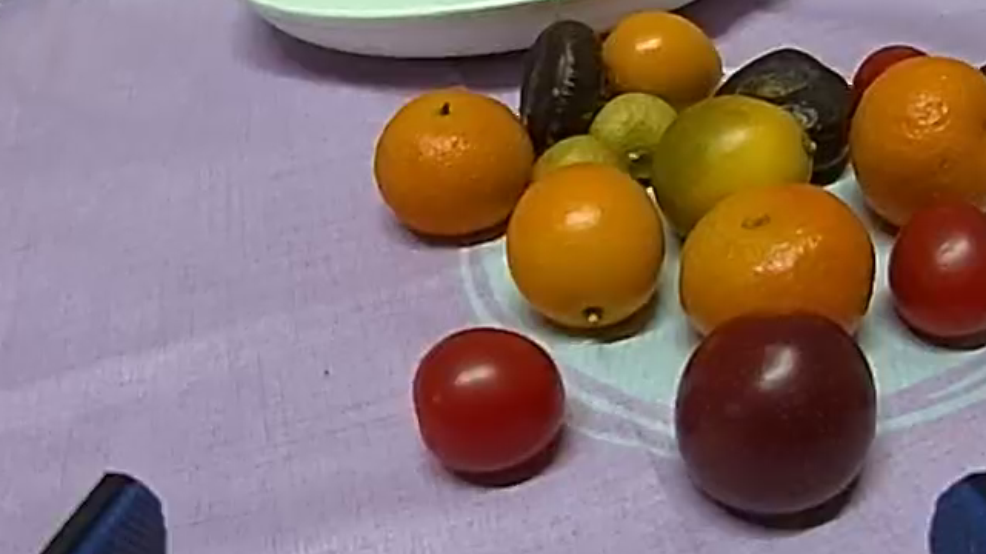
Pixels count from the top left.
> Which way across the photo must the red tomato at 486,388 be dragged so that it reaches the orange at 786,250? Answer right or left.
Right.
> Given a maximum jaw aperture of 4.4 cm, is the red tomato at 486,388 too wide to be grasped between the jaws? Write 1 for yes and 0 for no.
0
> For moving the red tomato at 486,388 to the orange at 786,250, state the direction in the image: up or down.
Up.
